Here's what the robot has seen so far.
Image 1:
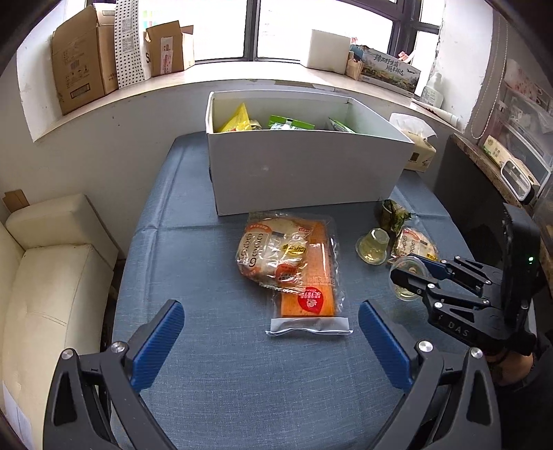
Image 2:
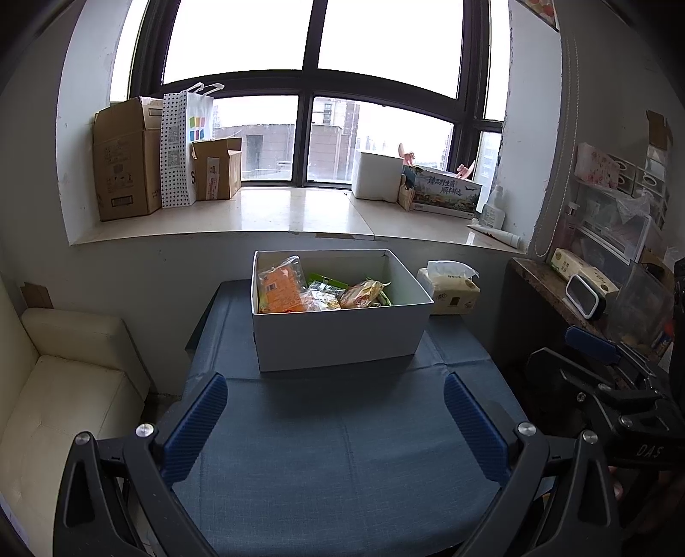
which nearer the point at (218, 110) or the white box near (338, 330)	the white box near (338, 330)
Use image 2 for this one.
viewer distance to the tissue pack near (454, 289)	550 mm
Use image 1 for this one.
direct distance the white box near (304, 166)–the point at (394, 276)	160 mm
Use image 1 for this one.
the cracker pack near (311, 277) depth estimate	217 mm
